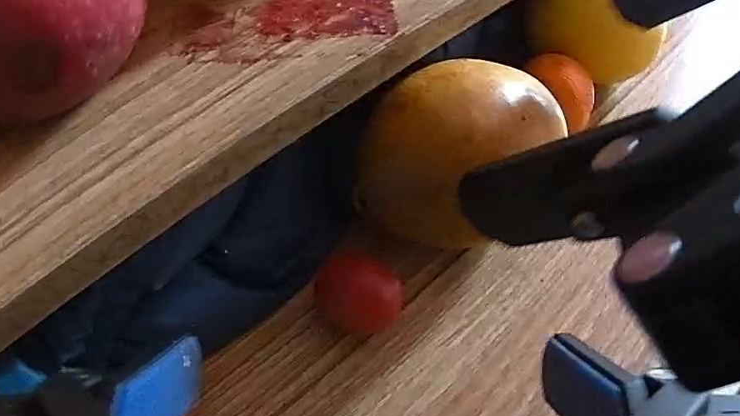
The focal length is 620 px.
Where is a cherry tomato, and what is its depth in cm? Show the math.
Location: (359, 291)
Opposite edges: (322, 265), (393, 322)
Size in the image = √((393 − 322)² + (322 − 265)²) = 91 px
Real size ≈ 2.6 cm
Distance = focal length × real size ÷ size in the image = 620 × 2.6 ÷ 91 = 17.7 cm
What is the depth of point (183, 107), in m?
0.14
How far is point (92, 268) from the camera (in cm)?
12.5
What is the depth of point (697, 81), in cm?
24.3
